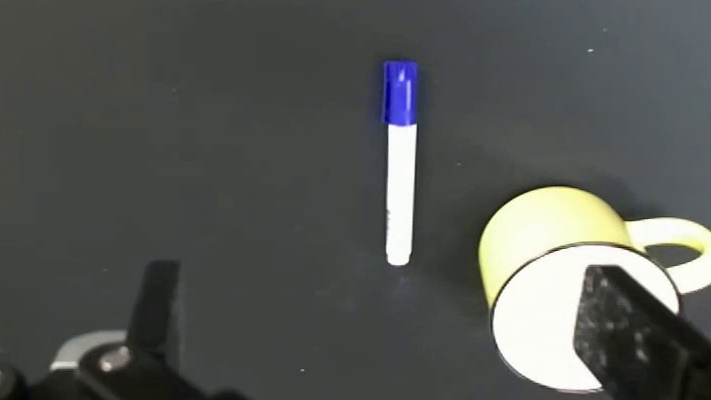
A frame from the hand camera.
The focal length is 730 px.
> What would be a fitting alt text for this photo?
A marker and a yellow mug lie on a dark surface between the fingers of a gripper.
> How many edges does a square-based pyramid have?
Eight
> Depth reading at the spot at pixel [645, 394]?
~5.6 in.
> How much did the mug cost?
Can't tell from the photo
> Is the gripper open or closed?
Open
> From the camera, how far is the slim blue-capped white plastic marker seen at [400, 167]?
~17.9 in.
